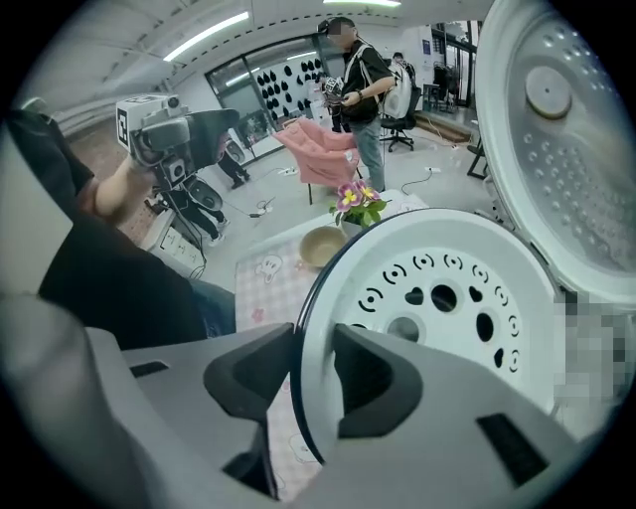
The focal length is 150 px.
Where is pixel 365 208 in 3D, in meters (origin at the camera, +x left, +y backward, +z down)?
(-0.096, -0.288, -0.088)

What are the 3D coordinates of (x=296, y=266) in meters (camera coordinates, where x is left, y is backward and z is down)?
(0.057, -0.404, 0.041)

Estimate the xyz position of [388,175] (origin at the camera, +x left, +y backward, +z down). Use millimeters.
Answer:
(-936, -1763, -1017)

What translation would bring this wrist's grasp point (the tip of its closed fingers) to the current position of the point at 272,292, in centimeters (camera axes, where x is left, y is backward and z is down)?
(11.2, -27.5, 5.5)

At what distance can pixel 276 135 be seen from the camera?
1200mm

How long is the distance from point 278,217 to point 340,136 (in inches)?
46.04

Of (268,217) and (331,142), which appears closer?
(331,142)

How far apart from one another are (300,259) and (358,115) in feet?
4.123

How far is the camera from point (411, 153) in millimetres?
1922

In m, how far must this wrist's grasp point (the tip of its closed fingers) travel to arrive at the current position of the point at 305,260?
0.264

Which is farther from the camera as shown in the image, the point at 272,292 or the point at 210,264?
the point at 210,264

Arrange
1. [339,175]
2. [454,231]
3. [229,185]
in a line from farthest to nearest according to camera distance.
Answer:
[229,185], [339,175], [454,231]

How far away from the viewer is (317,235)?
39.9 cm

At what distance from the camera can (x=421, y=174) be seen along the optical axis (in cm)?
161.2

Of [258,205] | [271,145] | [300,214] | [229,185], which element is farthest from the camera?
[271,145]

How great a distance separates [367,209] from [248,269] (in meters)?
0.383

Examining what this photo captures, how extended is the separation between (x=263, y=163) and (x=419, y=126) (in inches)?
145.00

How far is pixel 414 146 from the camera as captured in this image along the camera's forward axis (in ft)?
6.651

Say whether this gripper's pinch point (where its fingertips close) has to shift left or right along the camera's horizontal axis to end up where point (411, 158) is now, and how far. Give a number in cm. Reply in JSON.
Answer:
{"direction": "right", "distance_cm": 144.1}

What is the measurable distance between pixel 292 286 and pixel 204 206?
1882 millimetres

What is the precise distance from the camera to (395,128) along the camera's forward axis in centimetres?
182.8

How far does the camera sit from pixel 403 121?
1.698 m

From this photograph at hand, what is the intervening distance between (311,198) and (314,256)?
1562 millimetres

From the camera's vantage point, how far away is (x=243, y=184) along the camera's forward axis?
268.4 centimetres

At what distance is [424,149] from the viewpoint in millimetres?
1912

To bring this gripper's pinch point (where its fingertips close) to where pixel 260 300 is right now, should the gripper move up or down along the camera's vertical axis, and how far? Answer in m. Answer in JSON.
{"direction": "down", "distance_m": 0.078}
